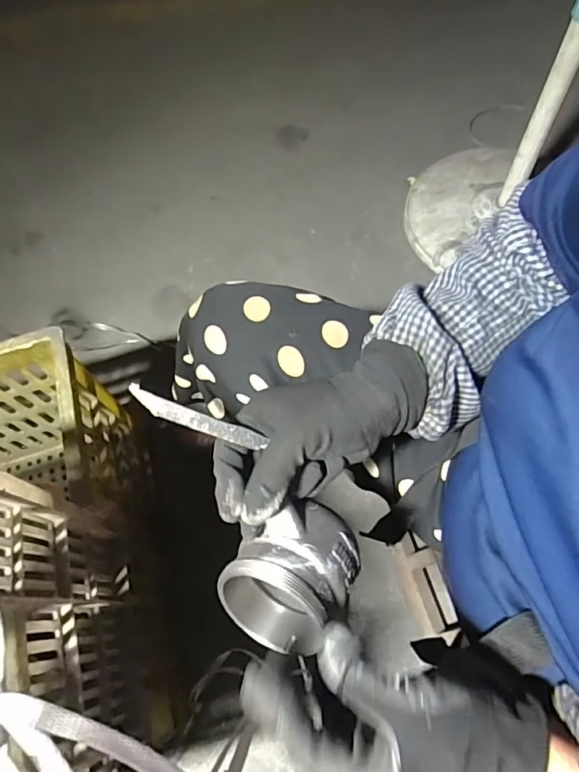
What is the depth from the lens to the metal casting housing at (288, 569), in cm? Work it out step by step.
Opposite edges: (334, 513), (250, 638)
True span parallel to the image plane ≈ 10.6 cm
Span in pixels = √((334 − 250)² + (638 − 513)²) = 151 px
Focal length ≈ 500 px
Distance from the camera = focal length × true span / span in pixels = 500 × 10.6 / 151 = 35.1 cm
